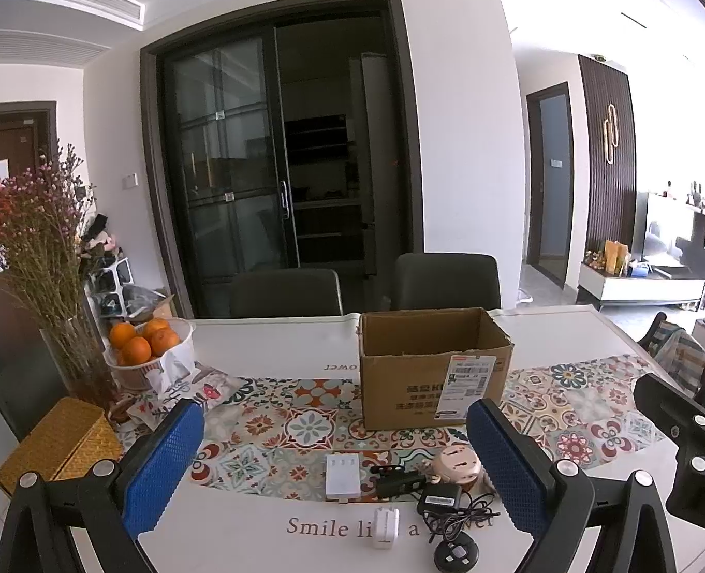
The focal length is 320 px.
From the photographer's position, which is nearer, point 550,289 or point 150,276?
point 150,276

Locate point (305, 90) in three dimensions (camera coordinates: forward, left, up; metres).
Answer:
(3.077, 0.497, 2.227)

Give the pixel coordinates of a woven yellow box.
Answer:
(60, 446)

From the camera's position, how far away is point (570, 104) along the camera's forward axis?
2.14m

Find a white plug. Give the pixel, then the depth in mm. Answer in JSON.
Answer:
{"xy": [384, 529], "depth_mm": 288}

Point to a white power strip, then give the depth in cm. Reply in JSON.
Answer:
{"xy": [341, 477], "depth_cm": 39.6}

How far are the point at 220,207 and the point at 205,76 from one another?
86.4 centimetres

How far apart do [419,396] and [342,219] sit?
3.30m

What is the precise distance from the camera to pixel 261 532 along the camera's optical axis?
31.9cm

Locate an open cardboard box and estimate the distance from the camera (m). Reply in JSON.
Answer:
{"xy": [435, 371], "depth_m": 0.445}

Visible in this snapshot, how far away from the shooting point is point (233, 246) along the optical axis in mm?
1880

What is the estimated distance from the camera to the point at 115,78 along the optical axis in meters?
1.33

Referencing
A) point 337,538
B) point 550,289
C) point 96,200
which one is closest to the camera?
point 337,538

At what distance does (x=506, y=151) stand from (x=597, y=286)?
1.62 metres

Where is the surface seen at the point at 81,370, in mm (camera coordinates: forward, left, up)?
(456, 551, -160)

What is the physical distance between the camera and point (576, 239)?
2519mm

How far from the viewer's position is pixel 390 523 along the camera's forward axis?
0.29m

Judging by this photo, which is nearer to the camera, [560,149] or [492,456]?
[492,456]

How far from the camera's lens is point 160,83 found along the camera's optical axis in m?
1.44

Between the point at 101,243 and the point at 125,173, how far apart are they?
483 mm

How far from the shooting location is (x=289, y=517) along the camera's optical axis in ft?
1.13

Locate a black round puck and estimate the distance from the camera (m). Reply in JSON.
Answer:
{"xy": [458, 557], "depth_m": 0.250}
